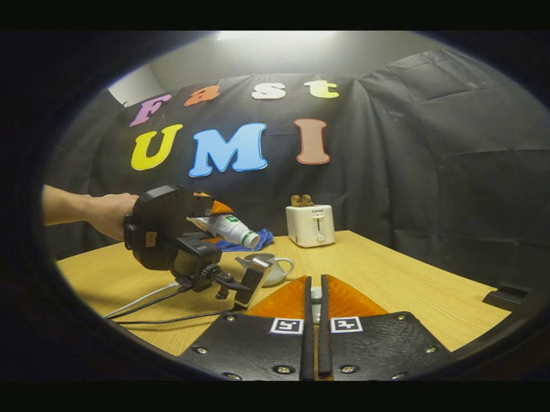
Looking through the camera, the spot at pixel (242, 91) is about 81 cm away.
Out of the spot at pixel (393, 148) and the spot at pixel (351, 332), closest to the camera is the spot at pixel (351, 332).
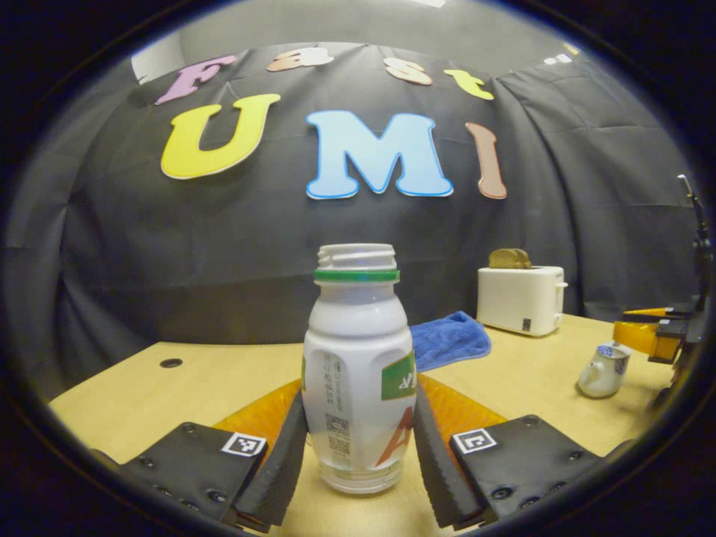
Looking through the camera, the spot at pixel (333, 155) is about 48 cm away.
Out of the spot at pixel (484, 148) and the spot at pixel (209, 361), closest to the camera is the spot at pixel (209, 361).
